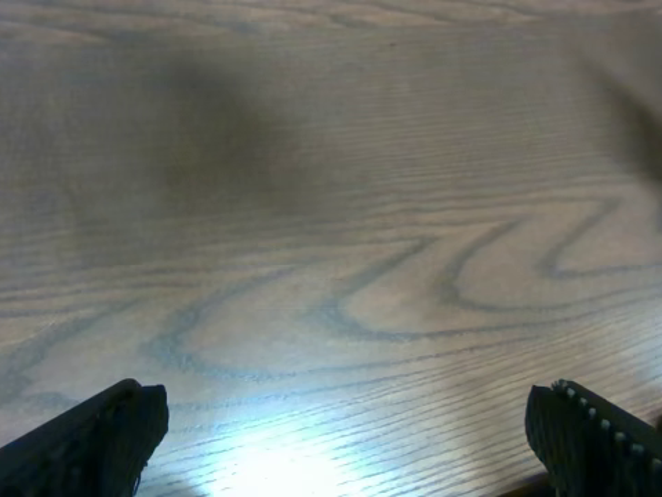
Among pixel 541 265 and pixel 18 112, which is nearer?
pixel 18 112

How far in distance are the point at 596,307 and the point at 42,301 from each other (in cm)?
41.8

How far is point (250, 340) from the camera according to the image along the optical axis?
0.307m

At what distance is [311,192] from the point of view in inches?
13.07

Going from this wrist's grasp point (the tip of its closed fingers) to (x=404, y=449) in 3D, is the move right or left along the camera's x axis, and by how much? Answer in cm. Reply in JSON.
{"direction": "right", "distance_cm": 5.0}

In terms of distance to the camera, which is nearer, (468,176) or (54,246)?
(54,246)

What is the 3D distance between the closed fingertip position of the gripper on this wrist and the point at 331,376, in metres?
0.228

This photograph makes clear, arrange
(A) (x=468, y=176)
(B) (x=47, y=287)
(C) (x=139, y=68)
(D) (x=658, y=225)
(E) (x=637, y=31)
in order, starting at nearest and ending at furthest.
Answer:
(B) (x=47, y=287) → (C) (x=139, y=68) → (A) (x=468, y=176) → (D) (x=658, y=225) → (E) (x=637, y=31)

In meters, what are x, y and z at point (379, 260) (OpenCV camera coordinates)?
(0.037, 0.009, 0.336)

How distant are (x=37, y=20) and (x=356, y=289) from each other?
0.284 m

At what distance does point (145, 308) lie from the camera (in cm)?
29.5

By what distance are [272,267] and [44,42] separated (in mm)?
214

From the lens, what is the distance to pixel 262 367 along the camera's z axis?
306mm

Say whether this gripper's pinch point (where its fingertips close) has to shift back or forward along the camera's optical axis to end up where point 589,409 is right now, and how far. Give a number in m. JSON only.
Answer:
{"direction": "back", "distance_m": 0.017}

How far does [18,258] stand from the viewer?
283 mm

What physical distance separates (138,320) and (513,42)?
15.13 inches

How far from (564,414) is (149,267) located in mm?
271

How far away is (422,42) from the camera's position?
373 millimetres

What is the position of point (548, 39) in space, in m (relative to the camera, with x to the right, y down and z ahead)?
(0.201, -0.194, 0.404)

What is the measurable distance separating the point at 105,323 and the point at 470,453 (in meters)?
0.273

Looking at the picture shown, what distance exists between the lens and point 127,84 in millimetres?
314

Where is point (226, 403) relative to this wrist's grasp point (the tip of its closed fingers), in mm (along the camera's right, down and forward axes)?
(-72, 69, 203)

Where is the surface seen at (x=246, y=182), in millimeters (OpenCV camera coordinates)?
(-60, -47, 322)

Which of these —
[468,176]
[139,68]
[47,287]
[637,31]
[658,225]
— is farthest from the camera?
[637,31]

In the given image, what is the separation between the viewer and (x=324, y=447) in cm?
30.8

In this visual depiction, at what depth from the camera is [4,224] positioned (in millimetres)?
285

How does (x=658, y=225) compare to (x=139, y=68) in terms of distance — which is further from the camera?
(x=658, y=225)
